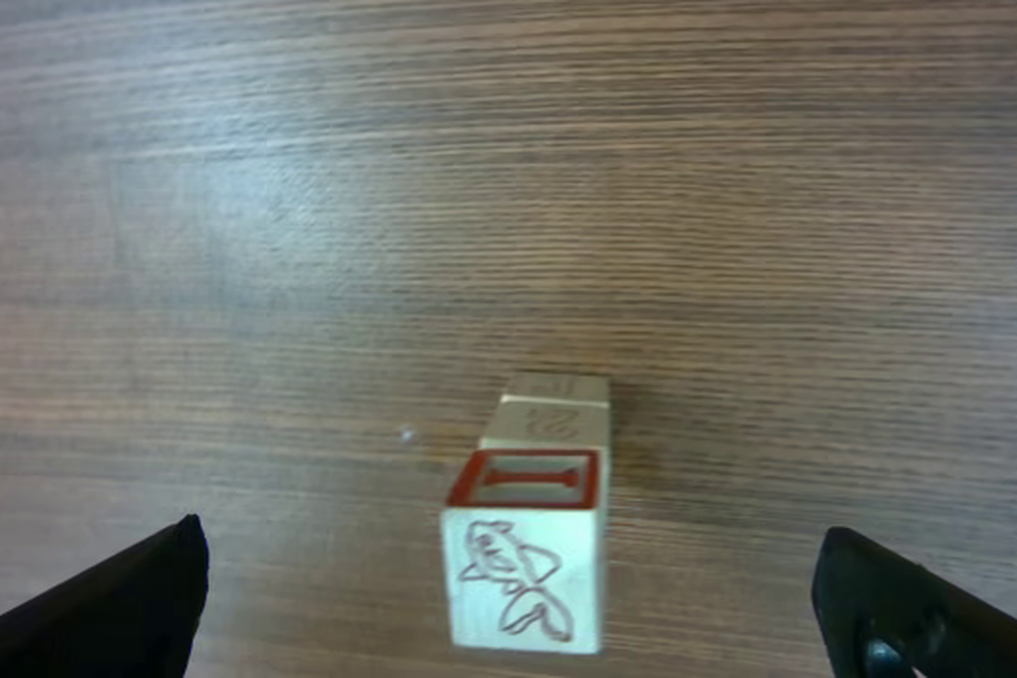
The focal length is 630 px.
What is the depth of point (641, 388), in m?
0.203
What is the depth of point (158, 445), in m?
0.234
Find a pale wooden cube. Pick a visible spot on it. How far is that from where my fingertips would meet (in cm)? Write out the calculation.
Where the fingertips would meet: pixel (508, 558), depth ≈ 9.5 cm
Pale wooden cube: pixel (523, 515), depth ≈ 11.8 cm
Ahead = object depth − fingertip depth = 11.8 − 9.5 = 2.3 cm
Right of the fingertips ≈ 0.3 cm
Down from the fingertips ≈ 0.1 cm
Straight-line distance = √(ahead² + right² + down²) = √(2.3² + 0.3² + 0.1²) = 2.3 cm
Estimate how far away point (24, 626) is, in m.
0.063
